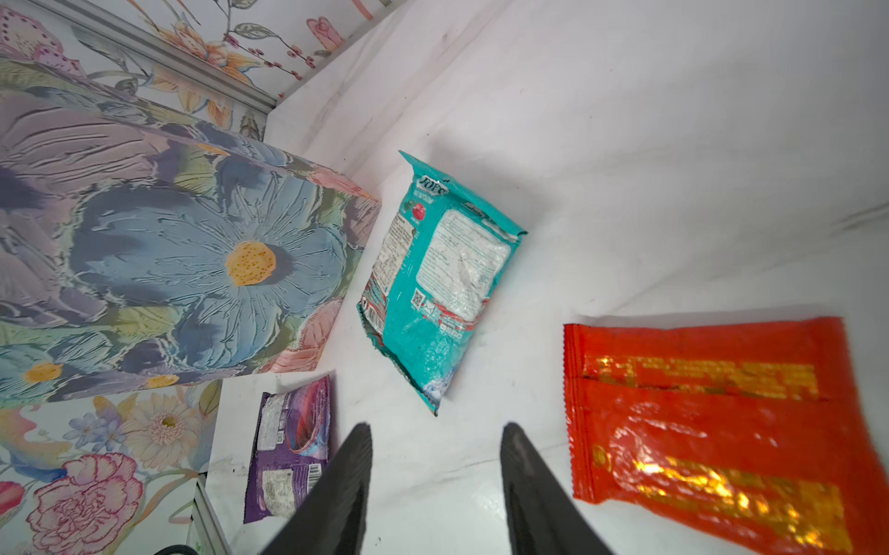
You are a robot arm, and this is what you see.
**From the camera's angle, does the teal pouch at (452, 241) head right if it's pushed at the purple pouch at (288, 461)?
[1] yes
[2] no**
2

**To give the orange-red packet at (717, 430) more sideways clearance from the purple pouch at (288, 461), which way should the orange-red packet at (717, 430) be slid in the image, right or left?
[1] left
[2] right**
2

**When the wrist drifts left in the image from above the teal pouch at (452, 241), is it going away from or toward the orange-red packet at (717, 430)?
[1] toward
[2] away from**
2

